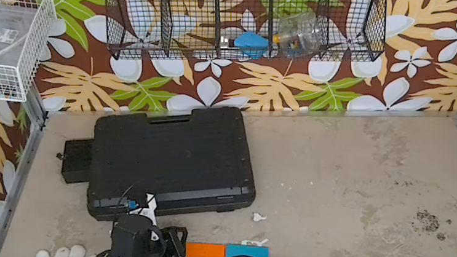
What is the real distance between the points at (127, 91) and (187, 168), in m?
0.337
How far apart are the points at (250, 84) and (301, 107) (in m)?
0.171
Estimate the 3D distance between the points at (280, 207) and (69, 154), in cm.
51.9
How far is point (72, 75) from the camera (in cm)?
117.4
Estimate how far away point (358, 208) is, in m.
1.052
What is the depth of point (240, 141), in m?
1.085
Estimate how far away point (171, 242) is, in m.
0.819
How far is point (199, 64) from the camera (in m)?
1.151
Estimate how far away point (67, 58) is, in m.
1.129
